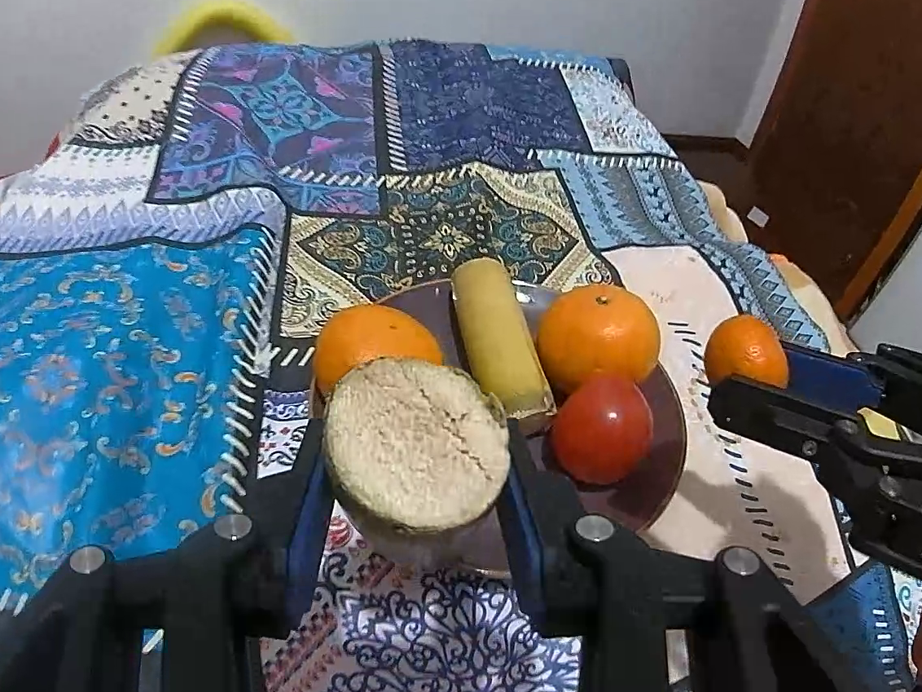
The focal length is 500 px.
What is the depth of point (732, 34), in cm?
143.0
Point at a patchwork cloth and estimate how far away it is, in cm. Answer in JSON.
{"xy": [89, 367], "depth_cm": 22.0}
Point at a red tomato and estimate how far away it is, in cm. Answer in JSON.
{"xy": [600, 438], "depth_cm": 20.1}
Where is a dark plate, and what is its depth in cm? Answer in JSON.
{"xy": [656, 473], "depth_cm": 21.4}
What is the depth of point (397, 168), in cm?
42.1
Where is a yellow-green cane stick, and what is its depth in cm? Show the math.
Pixel: (498, 338)
Edge pixels: (465, 358), (533, 336)
Apparent size = sqrt((533 - 465)**2 + (358 - 336)**2) = 71 px
Actual size ~ 3.7 cm
Depth = focal length * actual size / apparent size = 500 * 3.7 / 71 = 26.1 cm
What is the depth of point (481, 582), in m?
0.193
